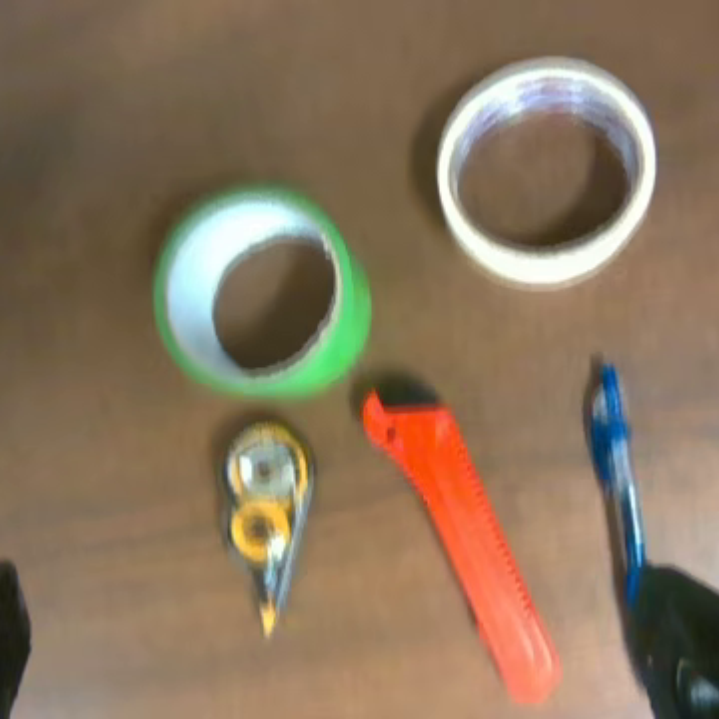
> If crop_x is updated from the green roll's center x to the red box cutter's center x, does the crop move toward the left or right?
right
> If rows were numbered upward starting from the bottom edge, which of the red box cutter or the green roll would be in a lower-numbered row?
the red box cutter
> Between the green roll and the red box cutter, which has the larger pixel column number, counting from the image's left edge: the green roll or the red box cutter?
the red box cutter
